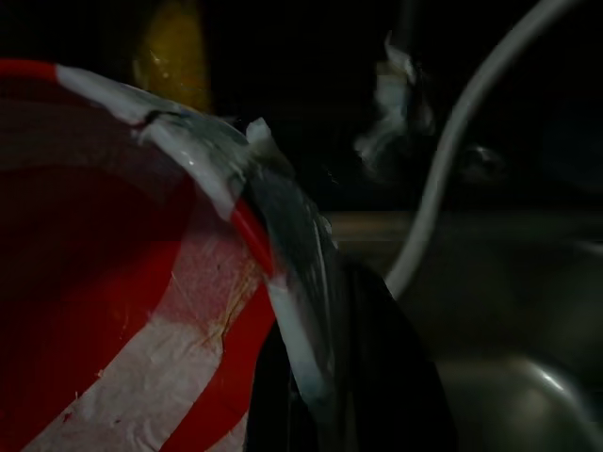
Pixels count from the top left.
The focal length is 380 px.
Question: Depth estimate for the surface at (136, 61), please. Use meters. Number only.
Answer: 0.314

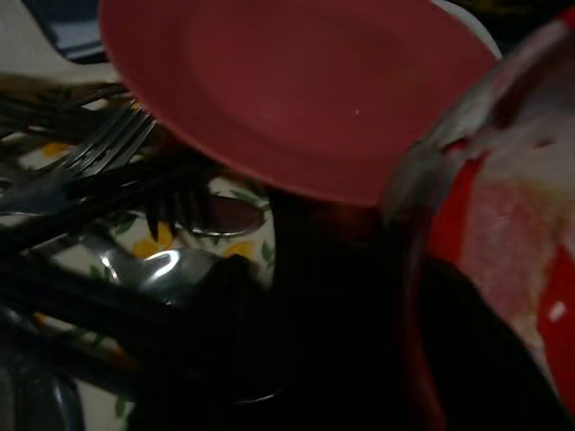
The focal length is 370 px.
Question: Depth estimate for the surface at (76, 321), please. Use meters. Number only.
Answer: 0.112

